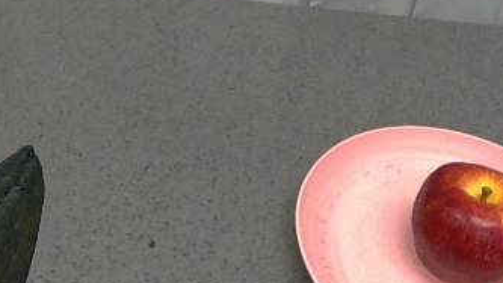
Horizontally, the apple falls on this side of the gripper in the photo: right
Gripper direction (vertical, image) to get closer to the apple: down.
